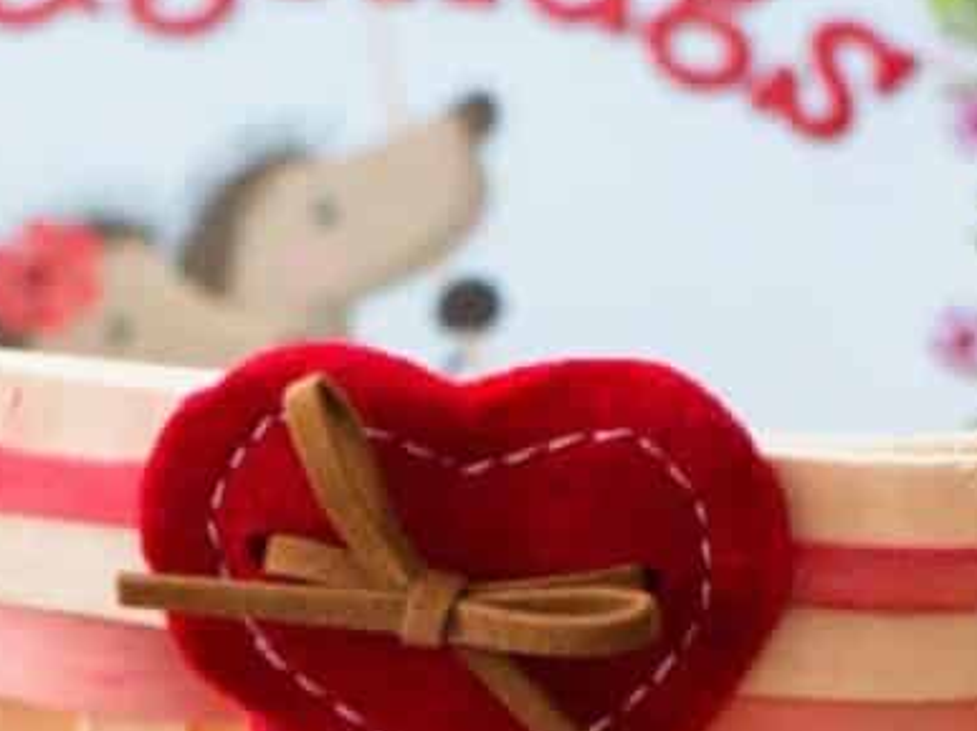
> What is the distance between the camera and the brown suede bow, in centimetres? Digits only.
52
> Quick one: depth of the red felt heart, in centimetres? Digits only.
53
> Say the depth of point (502, 560). [centimetres] Digits only.
53
> How far away does point (49, 522) sit from the point where this was shot, in centimetres? Digits only.
54
> Give me the depth of point (464, 264). [centimetres] Digits only.
62
> what is distance of point (13, 512) to the camera
[centimetres] Digits only.
54
